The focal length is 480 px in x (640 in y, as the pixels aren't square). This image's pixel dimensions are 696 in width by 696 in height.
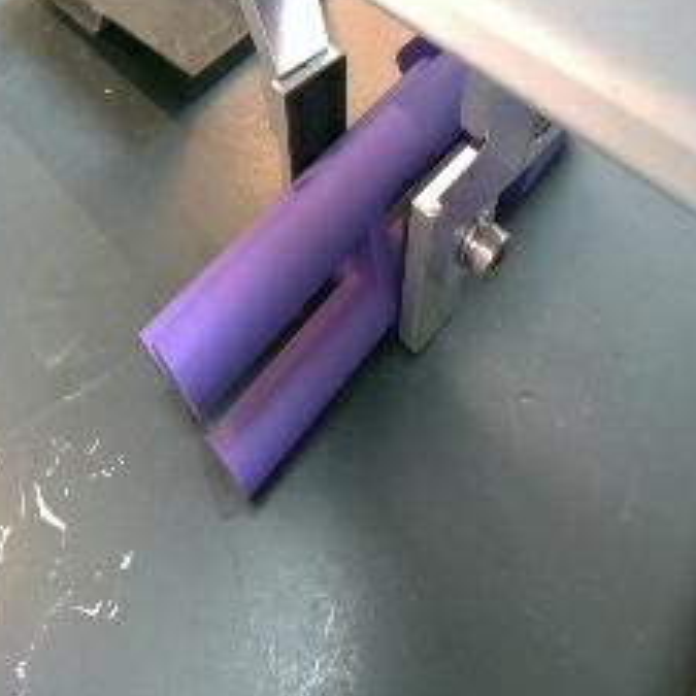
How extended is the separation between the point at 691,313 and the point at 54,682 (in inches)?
7.15

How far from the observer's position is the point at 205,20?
0.672 feet

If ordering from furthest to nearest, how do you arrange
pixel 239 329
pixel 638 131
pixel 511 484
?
pixel 511 484
pixel 239 329
pixel 638 131

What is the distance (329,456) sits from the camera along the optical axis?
12.7 centimetres

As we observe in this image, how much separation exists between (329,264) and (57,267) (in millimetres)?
101

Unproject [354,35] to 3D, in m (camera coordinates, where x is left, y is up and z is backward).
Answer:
(-0.003, 0.101, -0.207)

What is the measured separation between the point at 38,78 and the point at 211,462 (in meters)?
0.165

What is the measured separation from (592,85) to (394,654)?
9.1cm

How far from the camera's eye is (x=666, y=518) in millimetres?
116

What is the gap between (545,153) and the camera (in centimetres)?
15.8

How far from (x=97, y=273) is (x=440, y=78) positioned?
116mm

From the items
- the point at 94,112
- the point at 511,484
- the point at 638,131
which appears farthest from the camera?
the point at 94,112

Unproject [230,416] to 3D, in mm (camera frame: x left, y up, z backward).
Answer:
(30, -13, -123)

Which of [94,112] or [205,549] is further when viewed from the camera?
[94,112]

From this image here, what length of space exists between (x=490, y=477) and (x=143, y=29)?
194 millimetres

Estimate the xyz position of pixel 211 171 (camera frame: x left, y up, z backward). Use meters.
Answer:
(0.049, 0.048, -0.175)

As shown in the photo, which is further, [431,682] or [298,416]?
[298,416]

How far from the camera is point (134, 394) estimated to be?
0.449ft

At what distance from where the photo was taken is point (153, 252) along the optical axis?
16.0 cm

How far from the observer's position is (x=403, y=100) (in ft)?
0.424

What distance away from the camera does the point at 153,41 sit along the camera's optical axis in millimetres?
188

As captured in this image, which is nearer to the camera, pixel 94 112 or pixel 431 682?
pixel 431 682

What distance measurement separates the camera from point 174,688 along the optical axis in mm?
105
